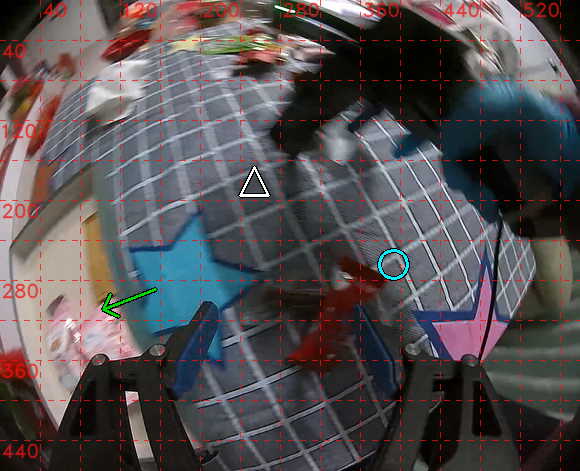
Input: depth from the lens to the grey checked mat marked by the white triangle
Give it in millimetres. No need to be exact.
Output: 200 mm
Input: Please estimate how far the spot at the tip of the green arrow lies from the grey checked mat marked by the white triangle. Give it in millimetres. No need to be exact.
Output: 180 mm
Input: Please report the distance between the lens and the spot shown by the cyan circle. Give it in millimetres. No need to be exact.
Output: 190 mm
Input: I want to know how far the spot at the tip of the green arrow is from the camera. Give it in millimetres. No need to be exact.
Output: 137 mm
